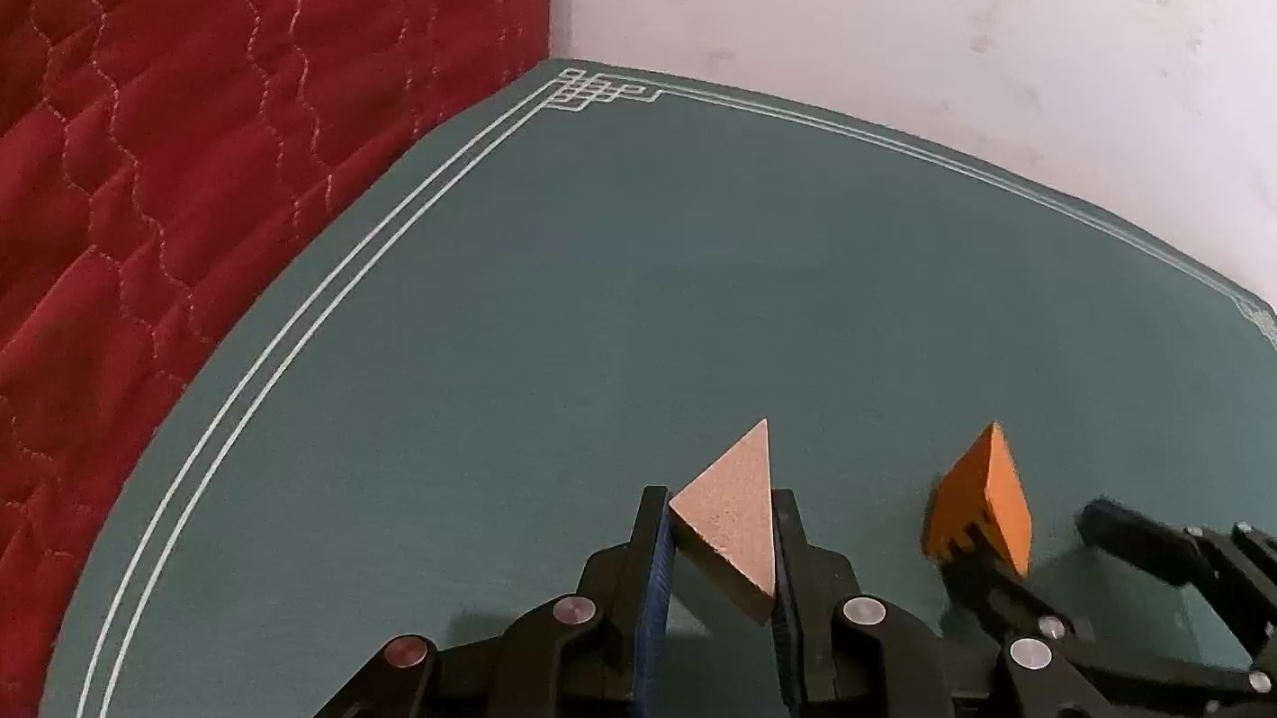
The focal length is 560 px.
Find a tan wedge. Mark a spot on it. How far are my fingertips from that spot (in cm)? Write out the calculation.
Where the fingertips would meet: at (711, 503), depth ≈ 13.1 cm
Tan wedge: at (733, 520), depth ≈ 10.1 cm
Forward = object depth − fingertip depth = 10.1 − 13.1 = -3.0 cm
Right of the fingertips ≈ 0.4 cm
Down from the fingertips ≈ -0.4 cm
Distance = √(forward² + right² + down²) = √((-3.0)² + 0.4² + (-0.4)²) = 3.1 cm
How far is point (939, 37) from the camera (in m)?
0.363
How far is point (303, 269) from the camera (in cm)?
21.0
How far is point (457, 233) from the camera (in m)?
0.242
